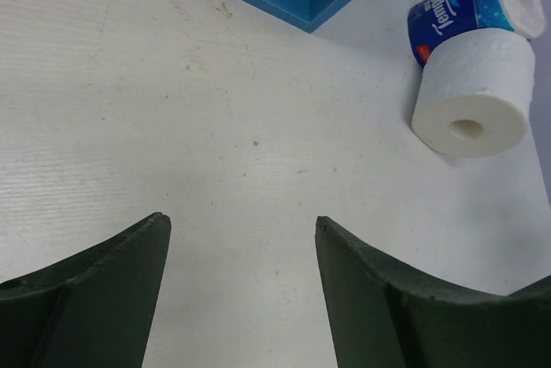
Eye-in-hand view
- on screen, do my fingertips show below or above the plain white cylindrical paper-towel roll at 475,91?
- below
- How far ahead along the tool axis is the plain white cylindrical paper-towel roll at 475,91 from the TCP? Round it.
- 21 cm
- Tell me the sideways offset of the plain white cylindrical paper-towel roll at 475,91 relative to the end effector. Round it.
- right by 23 cm
